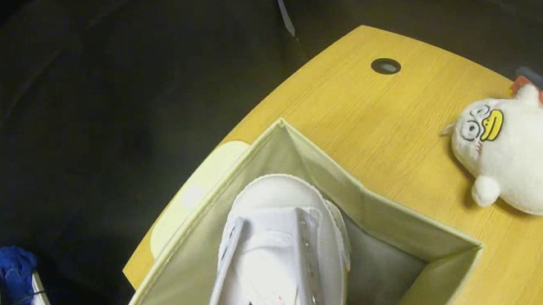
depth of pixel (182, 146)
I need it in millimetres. 881 millimetres
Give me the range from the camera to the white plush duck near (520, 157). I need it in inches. 8.1 inches
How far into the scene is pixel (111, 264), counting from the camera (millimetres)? 817 millimetres
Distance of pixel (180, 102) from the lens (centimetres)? 80.2 centimetres
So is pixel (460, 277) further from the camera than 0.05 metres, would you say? yes
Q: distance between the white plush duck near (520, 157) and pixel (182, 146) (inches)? 34.7 inches
